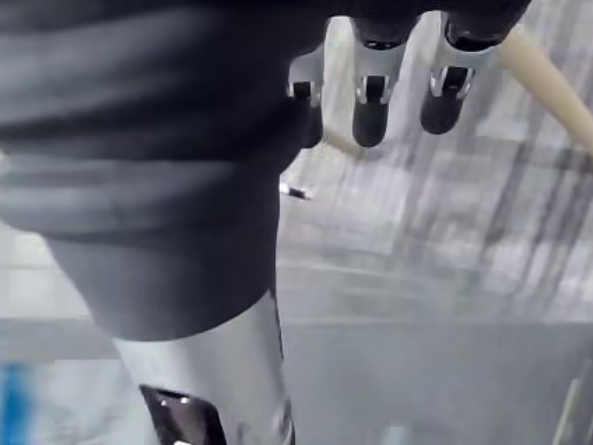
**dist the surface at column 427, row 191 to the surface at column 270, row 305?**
64.1cm

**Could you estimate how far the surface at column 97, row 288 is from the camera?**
5.7cm

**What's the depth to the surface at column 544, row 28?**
55.9cm

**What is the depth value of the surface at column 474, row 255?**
59.1cm

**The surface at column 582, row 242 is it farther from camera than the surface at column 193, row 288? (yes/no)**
Yes

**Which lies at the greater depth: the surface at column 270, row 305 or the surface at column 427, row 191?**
The surface at column 427, row 191

